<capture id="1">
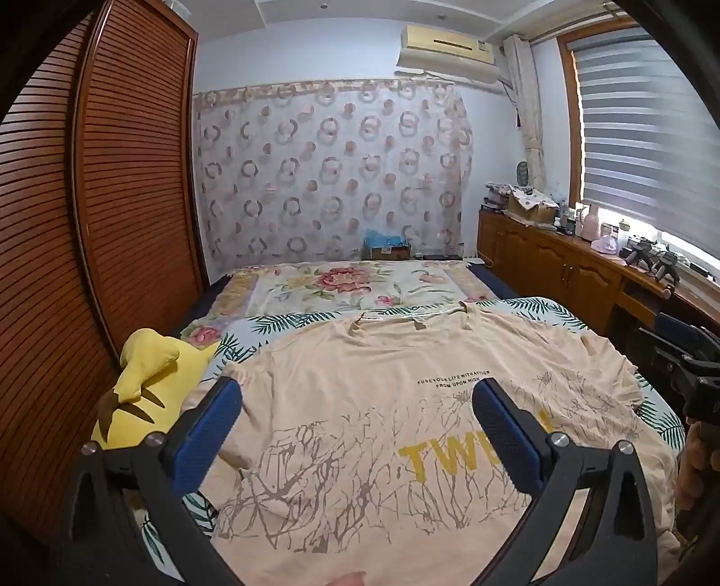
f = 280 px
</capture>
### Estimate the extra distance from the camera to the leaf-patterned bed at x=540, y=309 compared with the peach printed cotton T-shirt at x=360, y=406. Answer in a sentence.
Depth difference is 19cm.

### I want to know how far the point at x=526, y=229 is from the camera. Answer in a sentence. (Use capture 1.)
It's about 161cm away.

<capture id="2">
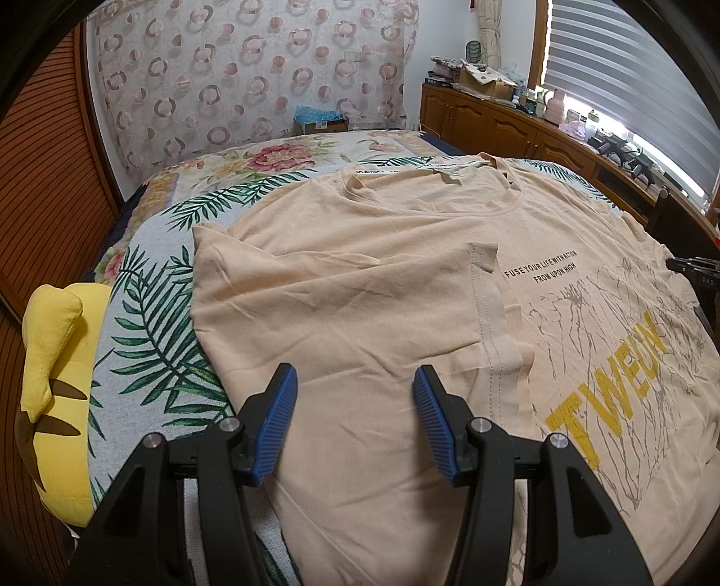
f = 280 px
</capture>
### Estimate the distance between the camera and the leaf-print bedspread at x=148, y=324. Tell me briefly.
About 14cm from the camera.

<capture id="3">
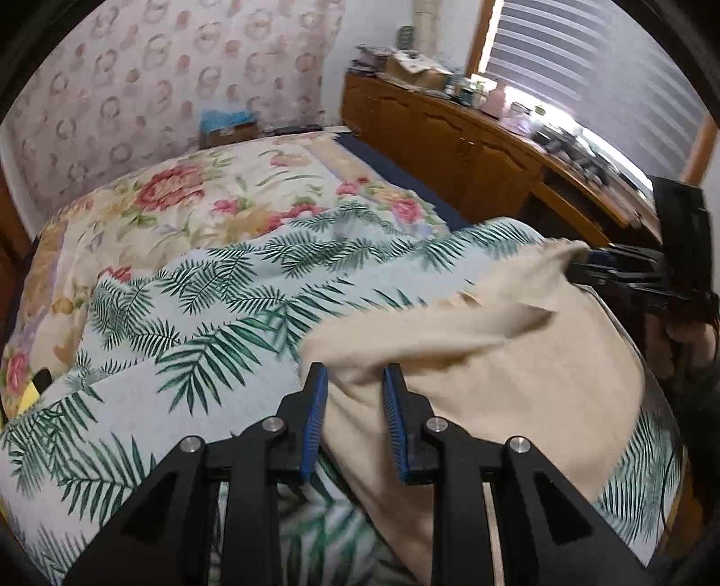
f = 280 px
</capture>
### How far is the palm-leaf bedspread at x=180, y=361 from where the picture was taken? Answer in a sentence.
The camera is 14cm from the palm-leaf bedspread at x=180, y=361.

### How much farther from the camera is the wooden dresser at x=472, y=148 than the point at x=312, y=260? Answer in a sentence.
I'd say 55cm.

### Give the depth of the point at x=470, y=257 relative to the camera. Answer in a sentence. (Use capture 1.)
Its depth is about 237cm.

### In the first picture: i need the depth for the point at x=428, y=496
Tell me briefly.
Maybe 18cm.

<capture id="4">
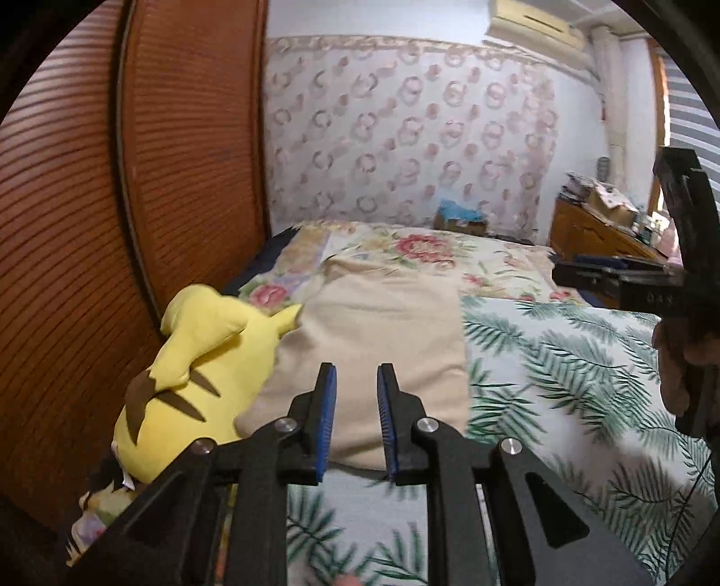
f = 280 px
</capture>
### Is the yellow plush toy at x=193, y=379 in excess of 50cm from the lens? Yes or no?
No.

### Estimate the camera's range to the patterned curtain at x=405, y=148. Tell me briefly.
175cm or so.

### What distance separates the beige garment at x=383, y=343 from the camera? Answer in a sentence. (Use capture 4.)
Its depth is about 23cm.

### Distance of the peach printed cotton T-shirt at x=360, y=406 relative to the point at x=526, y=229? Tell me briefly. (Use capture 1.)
approx 186cm

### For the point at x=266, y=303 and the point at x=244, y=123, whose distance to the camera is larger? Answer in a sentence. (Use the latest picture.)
The point at x=244, y=123 lies farther out.

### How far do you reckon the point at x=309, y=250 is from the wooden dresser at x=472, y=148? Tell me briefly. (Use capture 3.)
105cm

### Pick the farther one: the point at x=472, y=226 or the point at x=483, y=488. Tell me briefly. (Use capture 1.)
The point at x=472, y=226, I'd say.

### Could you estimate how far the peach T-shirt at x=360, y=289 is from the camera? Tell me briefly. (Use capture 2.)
Approximately 15cm.

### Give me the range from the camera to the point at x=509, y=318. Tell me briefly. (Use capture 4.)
Approximately 32cm.

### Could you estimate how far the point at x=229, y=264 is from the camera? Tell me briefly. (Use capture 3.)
48cm, roughly.

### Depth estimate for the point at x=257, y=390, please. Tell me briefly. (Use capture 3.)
Somewhere near 14cm.

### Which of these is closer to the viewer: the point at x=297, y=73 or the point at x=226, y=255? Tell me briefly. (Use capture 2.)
Going with the point at x=226, y=255.

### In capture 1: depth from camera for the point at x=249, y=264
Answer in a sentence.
It's about 219cm away.

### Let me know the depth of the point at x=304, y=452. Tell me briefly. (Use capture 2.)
9cm.

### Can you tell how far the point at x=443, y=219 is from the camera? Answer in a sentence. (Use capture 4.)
I'd say 184cm.

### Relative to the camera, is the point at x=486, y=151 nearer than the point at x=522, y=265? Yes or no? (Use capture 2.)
No.

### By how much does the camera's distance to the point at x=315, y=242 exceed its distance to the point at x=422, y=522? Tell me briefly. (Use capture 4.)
Close to 99cm.

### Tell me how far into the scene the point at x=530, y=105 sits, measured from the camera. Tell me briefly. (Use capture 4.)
Close to 138cm.

